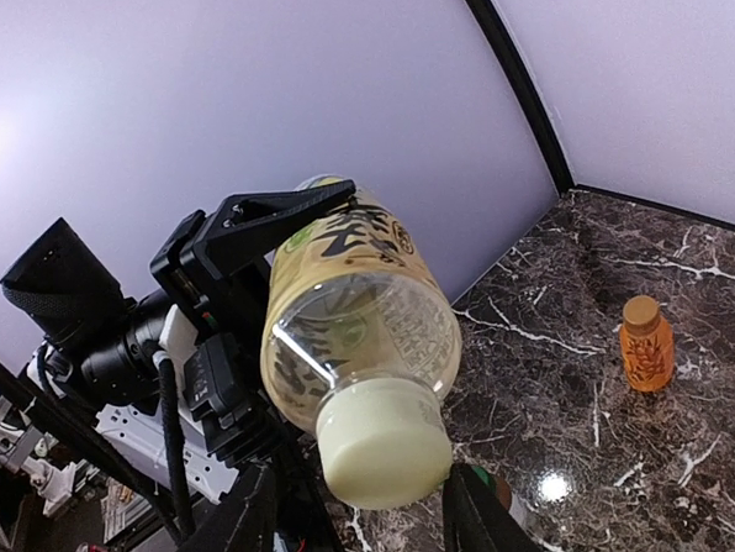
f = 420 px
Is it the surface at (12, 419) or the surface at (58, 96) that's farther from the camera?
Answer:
the surface at (12, 419)
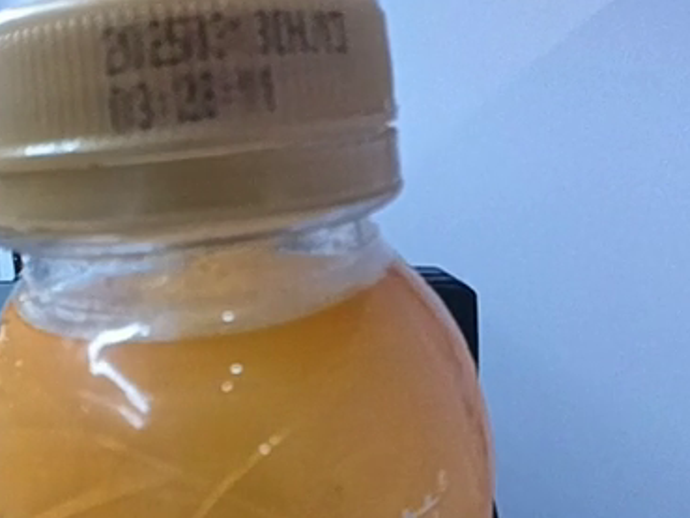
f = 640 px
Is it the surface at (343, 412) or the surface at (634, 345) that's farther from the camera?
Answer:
the surface at (634, 345)
